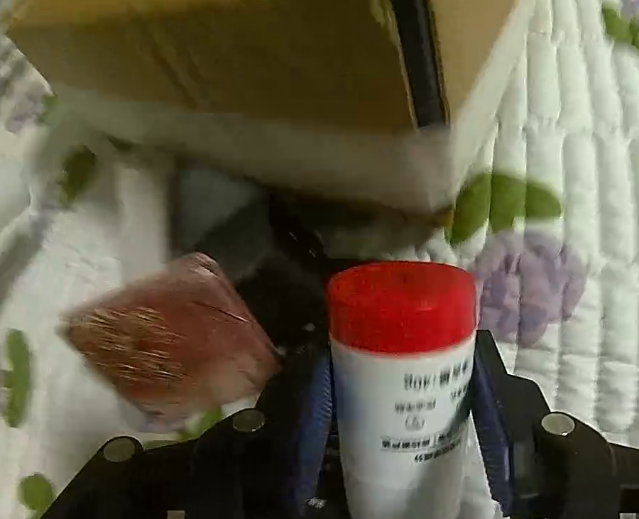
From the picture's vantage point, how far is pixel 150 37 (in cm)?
10.8

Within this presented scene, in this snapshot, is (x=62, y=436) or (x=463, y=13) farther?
(x=62, y=436)

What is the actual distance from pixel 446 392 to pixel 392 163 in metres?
0.067

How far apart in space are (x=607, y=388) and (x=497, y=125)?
119 mm

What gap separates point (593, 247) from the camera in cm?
13.7

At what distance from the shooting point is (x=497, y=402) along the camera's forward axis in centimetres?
7.8

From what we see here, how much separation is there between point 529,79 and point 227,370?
0.184 meters

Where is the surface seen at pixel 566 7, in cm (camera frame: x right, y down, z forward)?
(13.4, -14.3, 18.7)

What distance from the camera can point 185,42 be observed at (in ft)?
0.342

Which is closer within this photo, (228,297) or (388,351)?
(388,351)

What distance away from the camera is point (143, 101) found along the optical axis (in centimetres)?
14.9

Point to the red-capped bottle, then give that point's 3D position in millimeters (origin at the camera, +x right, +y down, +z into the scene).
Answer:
[403, 388], at (16, 26, 83)

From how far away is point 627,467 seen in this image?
58mm

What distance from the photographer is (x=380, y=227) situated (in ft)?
0.588

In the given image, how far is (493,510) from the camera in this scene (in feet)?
0.383

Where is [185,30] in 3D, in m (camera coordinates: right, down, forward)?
(-0.037, -0.058, 0.100)

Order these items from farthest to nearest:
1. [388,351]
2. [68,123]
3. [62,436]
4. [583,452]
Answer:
[68,123], [62,436], [388,351], [583,452]

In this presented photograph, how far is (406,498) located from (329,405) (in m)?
0.030
